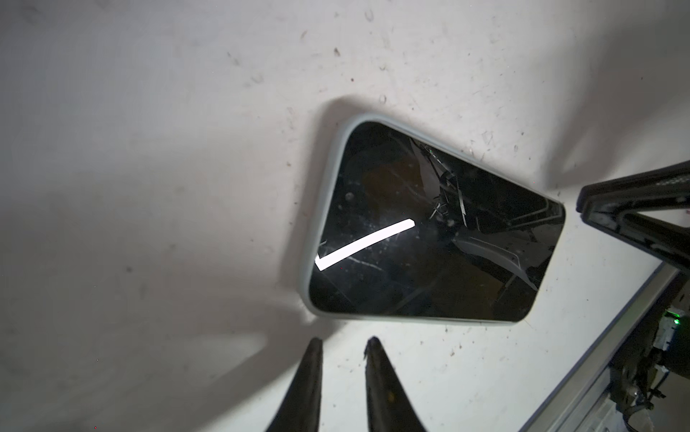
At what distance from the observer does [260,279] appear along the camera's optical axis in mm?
89

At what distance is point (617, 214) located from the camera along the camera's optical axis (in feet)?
0.417

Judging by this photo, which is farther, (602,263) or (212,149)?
(602,263)

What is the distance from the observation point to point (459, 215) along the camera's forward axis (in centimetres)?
11.3

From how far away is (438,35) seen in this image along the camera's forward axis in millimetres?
103

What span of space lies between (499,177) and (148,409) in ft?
0.545

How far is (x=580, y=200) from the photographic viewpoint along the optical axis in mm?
142

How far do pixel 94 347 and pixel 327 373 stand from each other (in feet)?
0.268

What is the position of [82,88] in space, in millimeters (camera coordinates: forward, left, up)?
(62, 67, 29)

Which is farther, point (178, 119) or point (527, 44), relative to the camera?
point (527, 44)

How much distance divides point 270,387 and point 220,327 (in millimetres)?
33

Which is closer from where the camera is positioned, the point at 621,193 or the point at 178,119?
the point at 178,119

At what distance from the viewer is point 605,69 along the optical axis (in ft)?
0.544

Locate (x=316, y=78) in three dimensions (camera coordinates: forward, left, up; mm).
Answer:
(85, 10, 43)

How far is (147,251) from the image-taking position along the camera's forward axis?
7.3 cm

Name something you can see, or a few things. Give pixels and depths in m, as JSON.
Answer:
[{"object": "dark screen", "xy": [429, 231], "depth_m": 0.108}]

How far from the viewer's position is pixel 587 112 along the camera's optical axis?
163 mm

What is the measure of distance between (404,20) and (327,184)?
2.68 inches
